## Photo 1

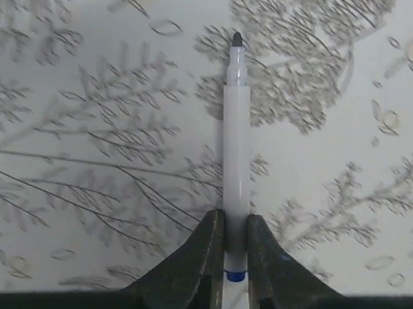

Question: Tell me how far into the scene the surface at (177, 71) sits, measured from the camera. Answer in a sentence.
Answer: From where the picture was taken, the surface at (177, 71) is about 0.139 m away.

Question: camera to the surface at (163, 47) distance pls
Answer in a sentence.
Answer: From the viewpoint of this photo, the surface at (163, 47) is 0.137 m away.

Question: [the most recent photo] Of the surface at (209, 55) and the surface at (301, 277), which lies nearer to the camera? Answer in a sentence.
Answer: The nearer to the camera, of the surface at (209, 55) and the surface at (301, 277), is the surface at (301, 277).

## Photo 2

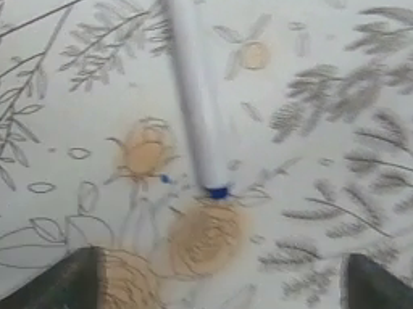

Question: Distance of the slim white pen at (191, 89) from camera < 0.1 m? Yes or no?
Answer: No.

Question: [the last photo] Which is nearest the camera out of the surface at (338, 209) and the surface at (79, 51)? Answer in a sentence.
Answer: Of the surface at (338, 209) and the surface at (79, 51), the shallower in depth is the surface at (79, 51).

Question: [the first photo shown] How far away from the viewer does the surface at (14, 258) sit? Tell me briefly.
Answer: The scene depth at the surface at (14, 258) is 0.153 m.

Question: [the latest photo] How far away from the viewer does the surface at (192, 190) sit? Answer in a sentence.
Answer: The distance from the camera to the surface at (192, 190) comes out to 0.214 m.

